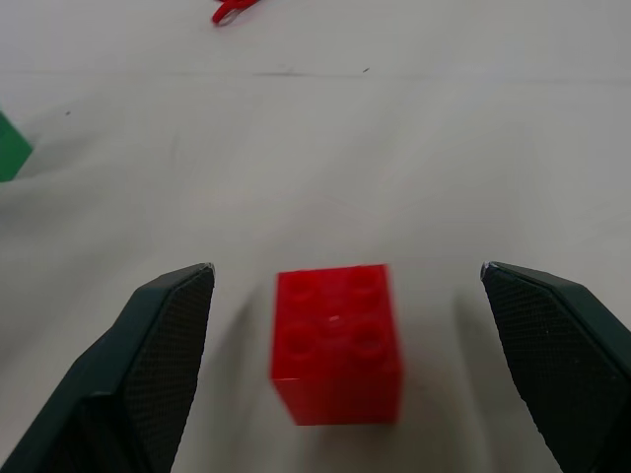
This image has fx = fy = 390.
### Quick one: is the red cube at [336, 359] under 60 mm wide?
Yes.

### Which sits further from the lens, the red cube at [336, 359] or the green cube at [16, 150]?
It would be the green cube.

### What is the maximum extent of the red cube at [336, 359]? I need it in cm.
4.2 cm end to end.

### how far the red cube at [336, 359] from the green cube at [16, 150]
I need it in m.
roughly 0.235 m

